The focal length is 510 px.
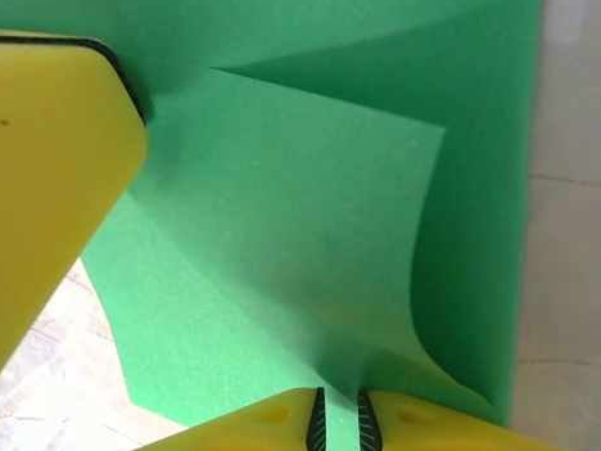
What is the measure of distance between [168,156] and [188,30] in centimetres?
2.2

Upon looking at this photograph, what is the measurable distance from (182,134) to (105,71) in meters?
0.018

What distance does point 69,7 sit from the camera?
0.261ft

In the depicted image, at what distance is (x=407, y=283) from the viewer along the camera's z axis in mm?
72

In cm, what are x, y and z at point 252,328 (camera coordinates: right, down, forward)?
(-0.9, 2.0, 9.9)

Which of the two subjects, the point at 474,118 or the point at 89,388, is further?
the point at 89,388

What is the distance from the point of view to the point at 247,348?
4.07 inches

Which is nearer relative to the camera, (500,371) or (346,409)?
(500,371)

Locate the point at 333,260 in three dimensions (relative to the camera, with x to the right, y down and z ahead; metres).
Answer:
(0.005, 0.005, 0.077)

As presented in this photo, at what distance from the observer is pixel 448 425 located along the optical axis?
0.234 ft

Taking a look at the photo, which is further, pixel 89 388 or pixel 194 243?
pixel 89 388

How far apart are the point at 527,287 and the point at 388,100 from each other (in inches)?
1.16

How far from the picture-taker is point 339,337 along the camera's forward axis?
0.087m

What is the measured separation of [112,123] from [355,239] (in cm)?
3.6

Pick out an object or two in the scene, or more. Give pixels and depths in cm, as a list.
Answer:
- sheet (304, 208): 7.5 cm

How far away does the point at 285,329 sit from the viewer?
0.093m

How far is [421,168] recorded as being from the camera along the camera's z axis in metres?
0.062

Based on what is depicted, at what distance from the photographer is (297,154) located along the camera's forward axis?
7.1 centimetres
